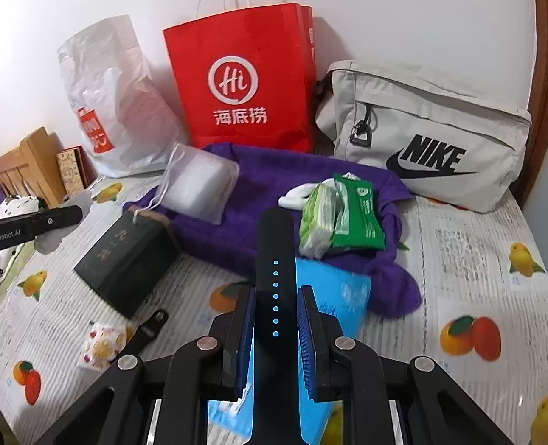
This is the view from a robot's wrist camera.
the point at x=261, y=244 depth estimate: 0.142 m
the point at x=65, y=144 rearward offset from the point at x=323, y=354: 0.649 m
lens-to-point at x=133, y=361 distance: 0.061 m
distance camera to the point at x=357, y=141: 0.352 m
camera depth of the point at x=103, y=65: 0.311 m
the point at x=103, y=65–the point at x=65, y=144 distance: 0.646 m
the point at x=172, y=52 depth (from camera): 0.352 m
